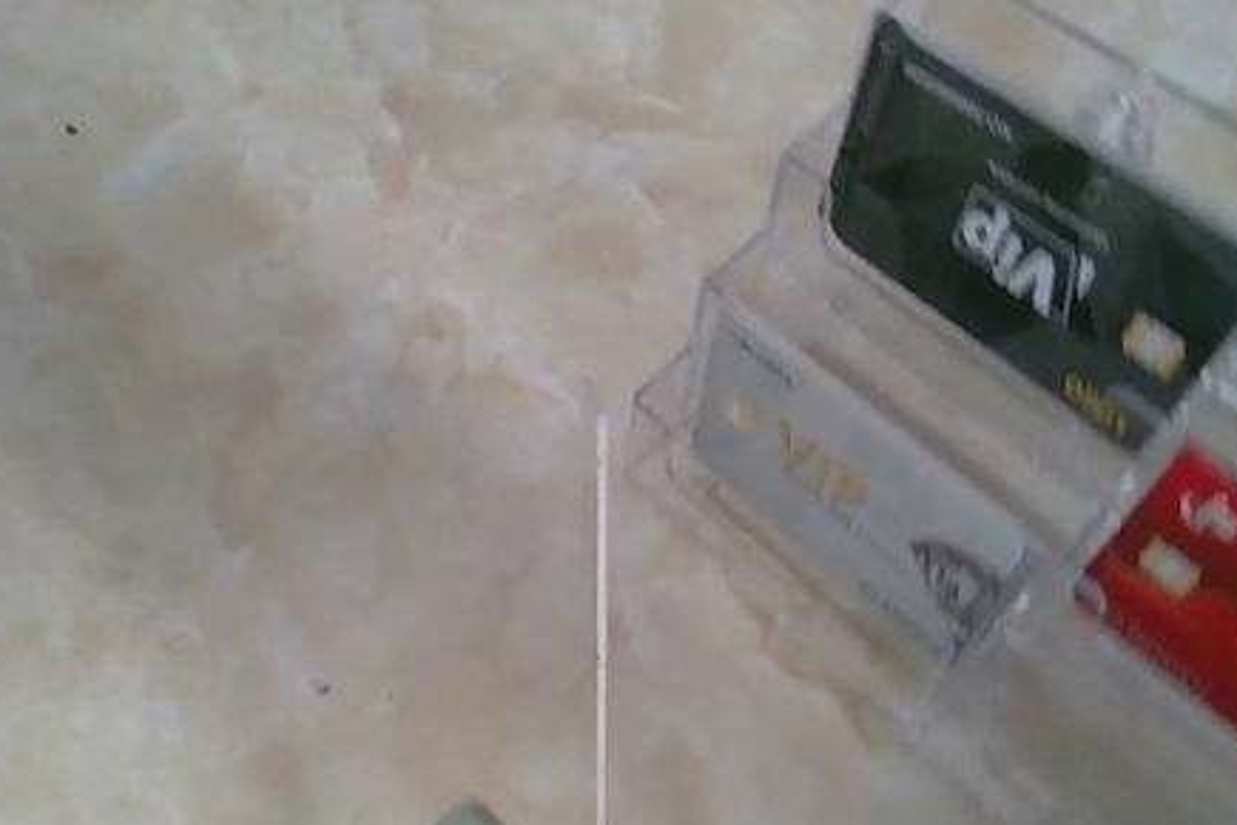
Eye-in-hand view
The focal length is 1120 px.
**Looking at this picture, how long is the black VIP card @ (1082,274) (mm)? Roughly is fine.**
90

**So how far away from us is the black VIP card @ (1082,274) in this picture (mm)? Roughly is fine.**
221

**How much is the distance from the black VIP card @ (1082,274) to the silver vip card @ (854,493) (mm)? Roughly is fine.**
65

